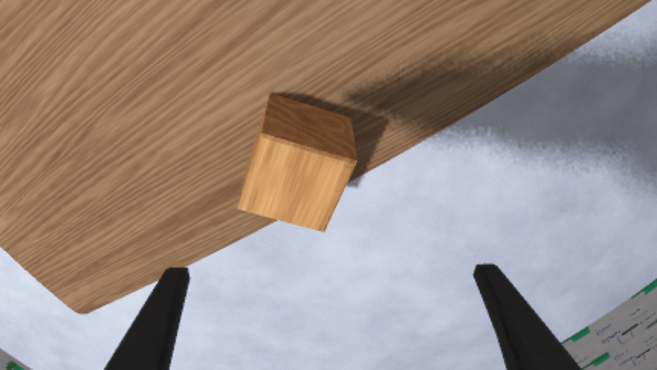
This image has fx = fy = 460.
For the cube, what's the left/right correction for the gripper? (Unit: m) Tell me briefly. My estimate is 0.009m to the left.
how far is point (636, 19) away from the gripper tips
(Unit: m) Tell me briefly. Estimated at 0.197m.
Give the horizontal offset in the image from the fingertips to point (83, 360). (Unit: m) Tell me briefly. 0.197m to the left, roughly.
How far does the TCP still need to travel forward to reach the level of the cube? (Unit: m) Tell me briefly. 0.072m or so.
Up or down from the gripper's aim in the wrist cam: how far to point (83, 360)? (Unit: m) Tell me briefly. That's 0.245m down, gripper frame.
